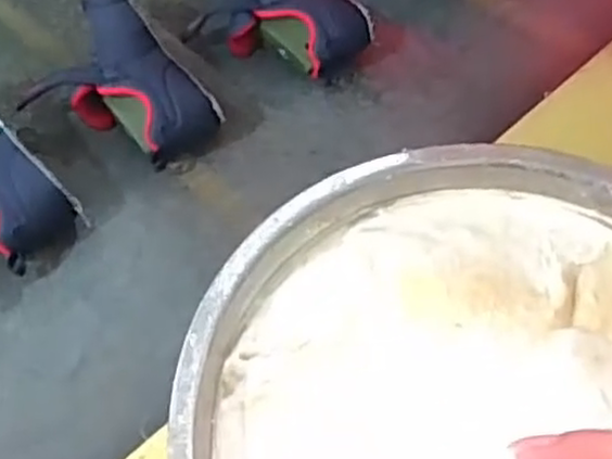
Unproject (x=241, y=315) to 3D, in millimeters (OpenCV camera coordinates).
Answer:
(-37, 49, 450)

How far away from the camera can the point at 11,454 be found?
1.728 ft

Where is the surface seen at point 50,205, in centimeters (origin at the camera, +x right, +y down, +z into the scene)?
(-19.7, -1.8, 59.2)

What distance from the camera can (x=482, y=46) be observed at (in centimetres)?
75.1

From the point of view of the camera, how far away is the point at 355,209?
1.603 ft

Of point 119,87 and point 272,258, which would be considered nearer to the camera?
point 272,258

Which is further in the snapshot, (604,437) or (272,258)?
(272,258)

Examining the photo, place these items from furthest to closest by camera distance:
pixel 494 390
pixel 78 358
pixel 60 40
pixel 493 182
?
1. pixel 60 40
2. pixel 78 358
3. pixel 493 182
4. pixel 494 390

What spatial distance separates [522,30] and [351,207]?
1.266 ft

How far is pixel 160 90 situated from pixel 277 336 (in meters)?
0.27

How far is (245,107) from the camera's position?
2.329 ft

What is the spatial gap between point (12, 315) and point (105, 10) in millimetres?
281

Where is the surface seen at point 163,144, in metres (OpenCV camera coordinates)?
(-0.118, -0.070, 0.637)

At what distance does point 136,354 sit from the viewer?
568 mm

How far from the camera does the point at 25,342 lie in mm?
574

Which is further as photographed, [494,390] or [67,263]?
[67,263]

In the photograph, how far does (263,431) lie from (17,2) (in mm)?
575

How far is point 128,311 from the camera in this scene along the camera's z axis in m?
0.59

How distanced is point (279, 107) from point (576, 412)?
1.278ft

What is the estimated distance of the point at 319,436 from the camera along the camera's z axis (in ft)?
1.42

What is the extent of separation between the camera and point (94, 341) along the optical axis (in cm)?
57.4

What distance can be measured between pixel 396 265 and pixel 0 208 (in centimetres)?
30.6

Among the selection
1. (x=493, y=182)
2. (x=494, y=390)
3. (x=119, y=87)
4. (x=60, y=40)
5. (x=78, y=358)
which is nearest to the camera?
(x=494, y=390)
